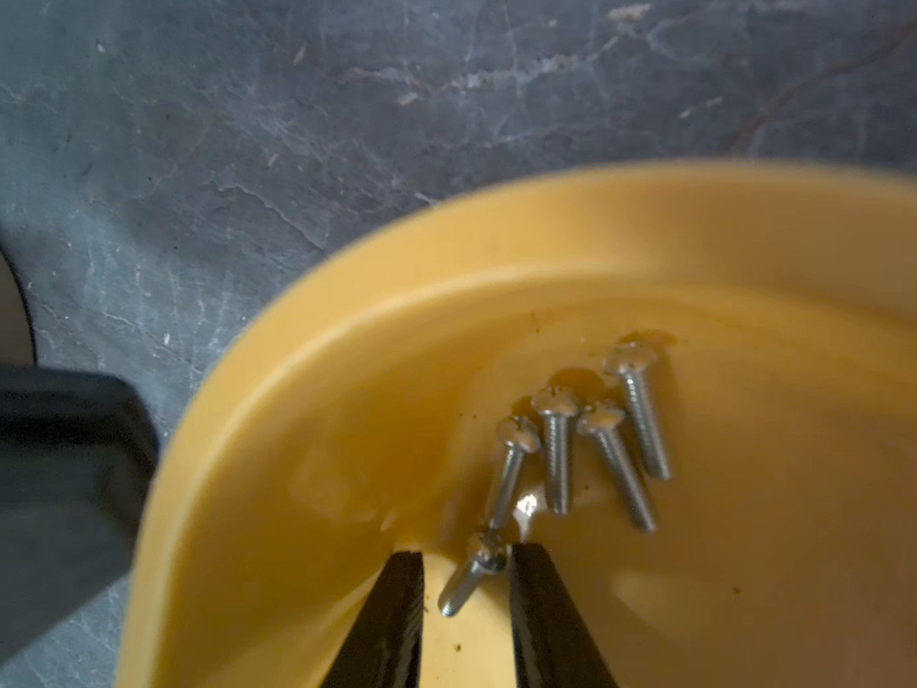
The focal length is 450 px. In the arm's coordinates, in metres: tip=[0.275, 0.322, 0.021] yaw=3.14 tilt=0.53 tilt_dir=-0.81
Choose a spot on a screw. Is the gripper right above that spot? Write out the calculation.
Screw: at (603, 416)
Going straight down, the gripper lands at: (472, 580)
Error right in the picture: about 0.026 m
Error up in the picture: about 0.036 m
Picture right, in the arm's axes = (cos(yaw), sin(yaw)) = (cos(3.14), sin(3.14)) = (-1.000, 0.002)
Picture up, in the arm's axes = (-sin(yaw), cos(yaw)) = (-0.002, -1.000)
Move = error right * picture right + error up * picture up = 0.026 * (-1.000, 0.002) + 0.036 * (-0.002, -1.000) = (-0.026, -0.036) m
Target = tip + move = (0.275, 0.322) + (-0.026, -0.036) = (0.249, 0.286) m
Length of the move = sqrt((-0.026)^2 + (-0.036)^2) = 0.044 m
Lined up (within 0.02 m)? 0.044 >= 0.02, so no
